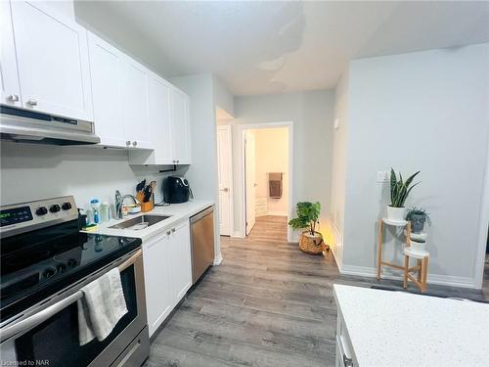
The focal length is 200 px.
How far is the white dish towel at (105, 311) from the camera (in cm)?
100.3
